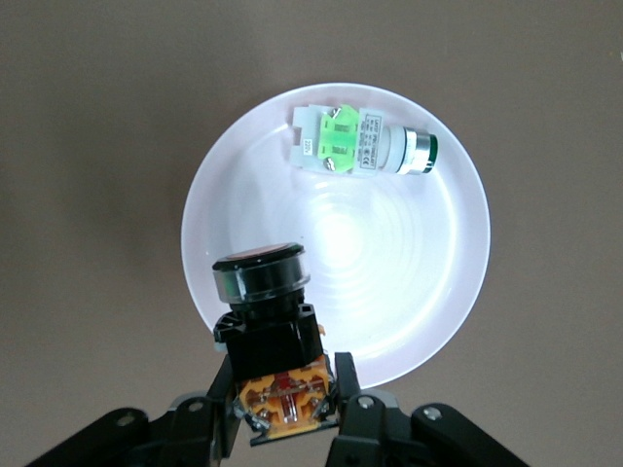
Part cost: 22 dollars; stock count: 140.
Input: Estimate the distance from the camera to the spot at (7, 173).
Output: 215 mm
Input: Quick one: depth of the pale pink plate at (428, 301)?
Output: 246 mm
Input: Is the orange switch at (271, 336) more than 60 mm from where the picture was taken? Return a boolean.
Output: true
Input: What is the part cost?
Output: The part cost is 22 dollars.
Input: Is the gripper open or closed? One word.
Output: Closed
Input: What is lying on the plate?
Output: A switch with a green part
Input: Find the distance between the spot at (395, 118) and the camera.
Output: 221 mm
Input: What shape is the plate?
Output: Round
